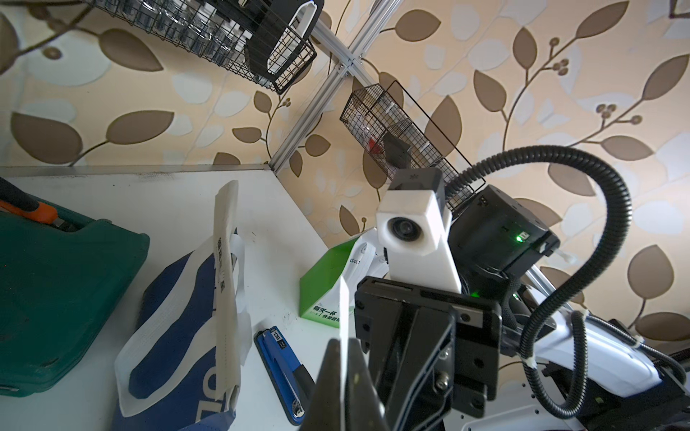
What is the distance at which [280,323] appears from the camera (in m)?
0.501

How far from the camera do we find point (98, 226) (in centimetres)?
33.3

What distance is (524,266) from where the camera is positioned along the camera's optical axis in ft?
0.758

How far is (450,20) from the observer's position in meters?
0.606

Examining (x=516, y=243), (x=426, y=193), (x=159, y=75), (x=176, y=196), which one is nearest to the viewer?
(x=426, y=193)

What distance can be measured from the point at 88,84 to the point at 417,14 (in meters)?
0.708

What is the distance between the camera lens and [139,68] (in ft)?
1.262

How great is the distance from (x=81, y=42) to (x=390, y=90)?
24.36 inches

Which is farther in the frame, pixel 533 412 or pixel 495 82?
pixel 495 82

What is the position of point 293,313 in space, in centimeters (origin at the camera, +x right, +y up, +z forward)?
(-11.4, -20.6, 53.5)

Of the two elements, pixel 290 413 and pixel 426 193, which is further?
pixel 290 413

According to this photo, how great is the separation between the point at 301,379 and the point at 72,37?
558mm

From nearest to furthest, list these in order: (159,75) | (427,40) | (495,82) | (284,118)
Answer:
(159,75) → (495,82) → (427,40) → (284,118)

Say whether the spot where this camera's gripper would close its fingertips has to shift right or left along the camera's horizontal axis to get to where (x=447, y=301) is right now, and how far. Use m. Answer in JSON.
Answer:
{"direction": "right", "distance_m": 0.076}

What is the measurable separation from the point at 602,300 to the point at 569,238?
0.502 feet

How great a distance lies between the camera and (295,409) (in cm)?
40.9

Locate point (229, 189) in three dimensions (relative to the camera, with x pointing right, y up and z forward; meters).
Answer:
(-0.120, 0.025, 0.251)

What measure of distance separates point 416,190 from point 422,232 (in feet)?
0.084

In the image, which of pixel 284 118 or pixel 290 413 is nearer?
pixel 290 413

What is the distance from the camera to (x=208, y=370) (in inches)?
9.25

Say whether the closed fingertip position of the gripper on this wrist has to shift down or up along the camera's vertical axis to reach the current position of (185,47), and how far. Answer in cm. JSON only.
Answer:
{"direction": "up", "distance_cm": 21.6}

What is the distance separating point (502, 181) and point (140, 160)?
33.23 inches

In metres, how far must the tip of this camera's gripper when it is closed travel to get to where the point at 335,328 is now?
0.539

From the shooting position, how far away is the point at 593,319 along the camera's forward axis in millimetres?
297

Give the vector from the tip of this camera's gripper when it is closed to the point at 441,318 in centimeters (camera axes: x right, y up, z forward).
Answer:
(6.5, -1.4, 6.5)

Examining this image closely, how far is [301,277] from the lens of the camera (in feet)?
2.039

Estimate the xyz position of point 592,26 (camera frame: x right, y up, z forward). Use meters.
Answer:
(0.523, 0.373, 0.506)
